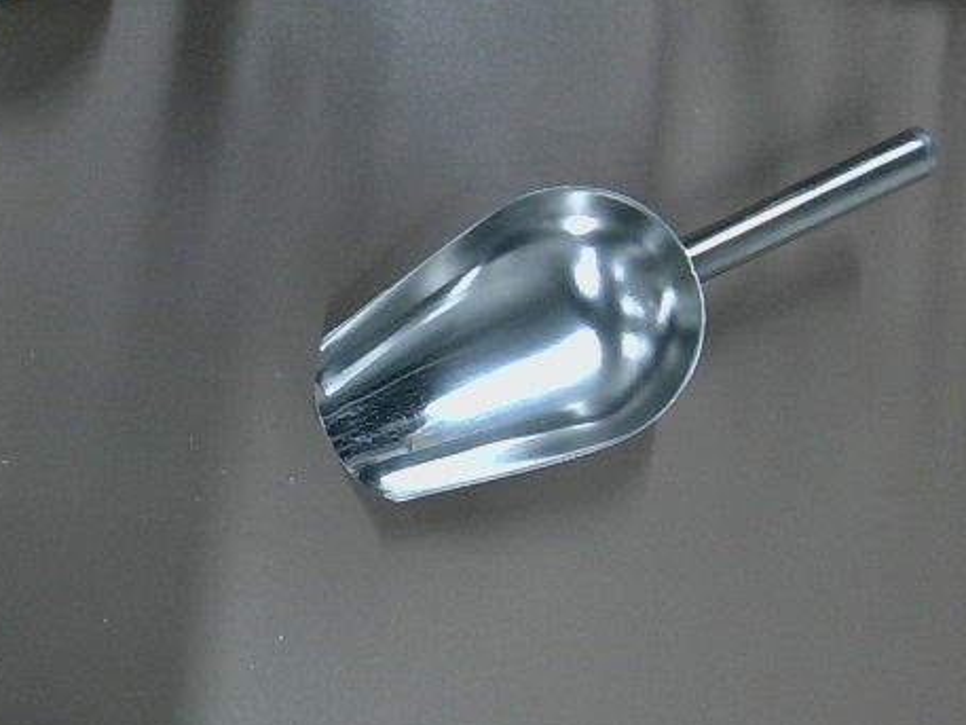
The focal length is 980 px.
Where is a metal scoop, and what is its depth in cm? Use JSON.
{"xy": [544, 335], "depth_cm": 37.2}
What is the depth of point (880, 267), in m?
0.40
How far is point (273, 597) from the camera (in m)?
0.39
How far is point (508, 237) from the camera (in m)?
0.37
